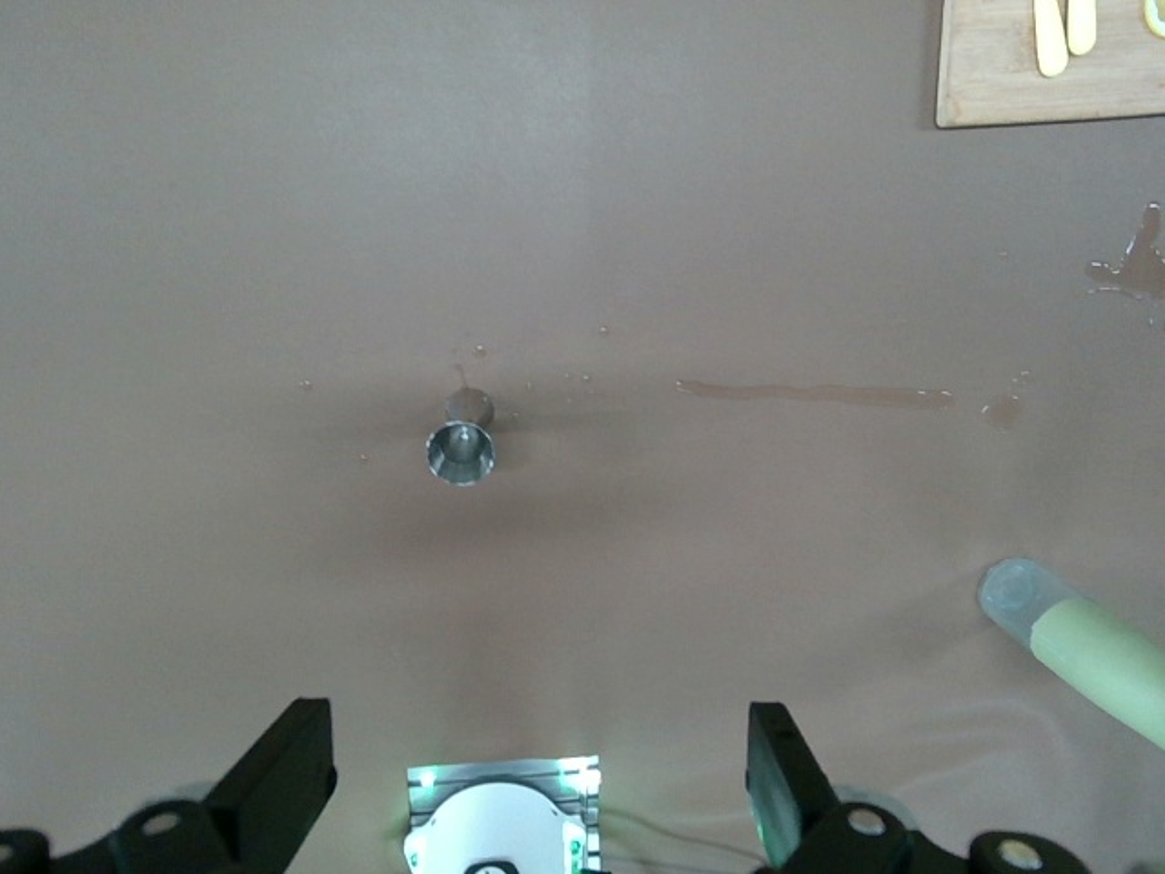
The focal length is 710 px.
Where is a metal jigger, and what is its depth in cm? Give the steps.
Pixel: (459, 447)
Edge pixels: (430, 436), (490, 436)
Apparent size = 490 - 430 = 60 px
Real size: about 4.4 cm
Depth = focal length * real size / apparent size = 710 * 4.4 / 60 = 52.1 cm
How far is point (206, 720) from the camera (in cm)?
68.1
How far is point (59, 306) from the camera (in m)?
0.552
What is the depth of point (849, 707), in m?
0.750
